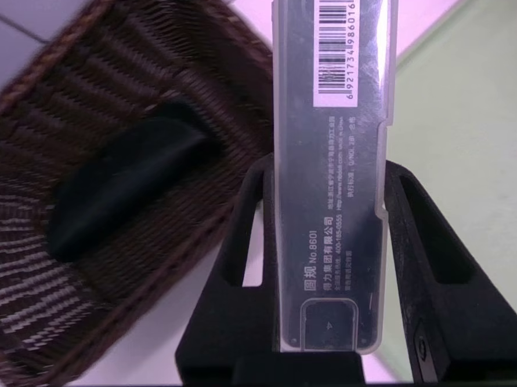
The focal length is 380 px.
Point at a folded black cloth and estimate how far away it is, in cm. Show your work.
Location: (122, 177)
Edges: (46, 240), (203, 119)
Span in the image = √((203 - 46)² + (240 - 119)²) = 198 px
True span ≈ 17.4 cm
Distance = focal length × true span / span in the image = 380 × 17.4 / 198 = 33.4 cm
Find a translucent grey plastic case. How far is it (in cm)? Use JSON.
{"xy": [331, 177], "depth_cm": 9.3}
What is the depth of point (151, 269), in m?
0.336
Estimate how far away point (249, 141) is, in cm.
34.3
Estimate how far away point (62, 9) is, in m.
0.270
